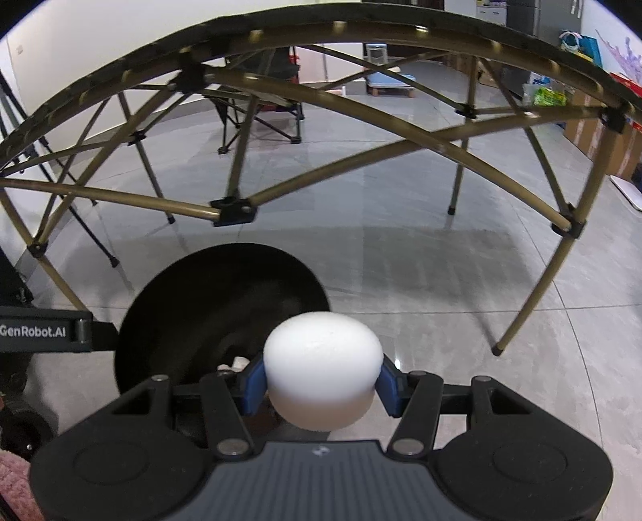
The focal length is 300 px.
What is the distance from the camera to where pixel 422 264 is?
64.5cm

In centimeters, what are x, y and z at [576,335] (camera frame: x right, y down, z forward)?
(57.8, 10.4, 48.8)

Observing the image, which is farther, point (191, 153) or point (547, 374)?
point (191, 153)

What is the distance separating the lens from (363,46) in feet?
4.431

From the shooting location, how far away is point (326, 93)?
0.623 feet

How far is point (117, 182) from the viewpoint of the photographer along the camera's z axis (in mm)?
1104

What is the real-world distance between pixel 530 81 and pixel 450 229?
7.230 ft

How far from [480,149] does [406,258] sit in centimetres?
80.3

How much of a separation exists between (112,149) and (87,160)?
2150mm

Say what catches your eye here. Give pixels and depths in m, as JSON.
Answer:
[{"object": "squat white foam dome", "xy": [323, 369], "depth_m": 0.109}]

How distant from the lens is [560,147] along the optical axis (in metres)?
1.155

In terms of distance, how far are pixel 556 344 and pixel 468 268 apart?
0.905ft

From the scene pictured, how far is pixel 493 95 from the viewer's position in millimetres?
1848

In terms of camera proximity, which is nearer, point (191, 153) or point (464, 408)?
point (464, 408)

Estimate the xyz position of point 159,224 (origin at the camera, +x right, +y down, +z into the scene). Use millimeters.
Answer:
(-517, -206, 824)

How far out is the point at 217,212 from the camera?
289mm

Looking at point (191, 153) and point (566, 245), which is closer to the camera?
point (566, 245)

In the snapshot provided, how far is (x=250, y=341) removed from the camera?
45.1 cm
